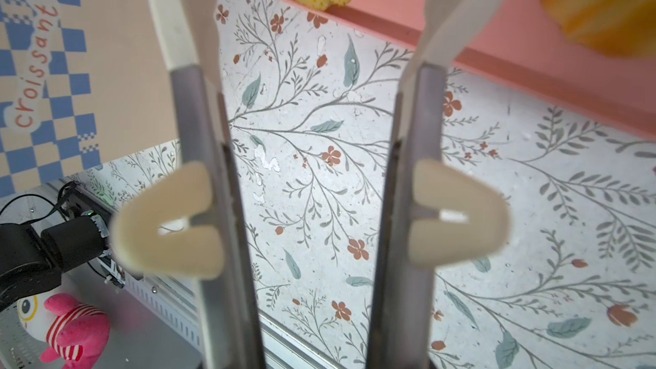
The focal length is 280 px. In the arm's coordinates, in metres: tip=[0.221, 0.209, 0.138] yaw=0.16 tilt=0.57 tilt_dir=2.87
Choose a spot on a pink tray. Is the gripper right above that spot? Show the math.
Pink tray: at (623, 100)
Spot straight below the gripper: (404, 196)
Gap right in the image ≈ 0.099 m
Gap up in the image ≈ 0.065 m
Image right, in the arm's axes = (cos(yaw), sin(yaw)) = (cos(0.16), sin(0.16)) = (0.987, 0.159)
Image up, in the arm's axes = (-sin(yaw), cos(yaw)) = (-0.159, 0.987)
Move = gap right * image right + gap up * image up = 0.099 * (0.987, 0.159) + 0.065 * (-0.159, 0.987) = (0.087, 0.080) m
Goal = tip + move = (0.221, 0.209) + (0.087, 0.080) = (0.308, 0.289) m
Length of the move = sqrt(0.087^2 + 0.080^2) = 0.118 m
Lined up (within 0.02 m)? 0.118 >= 0.02, so no
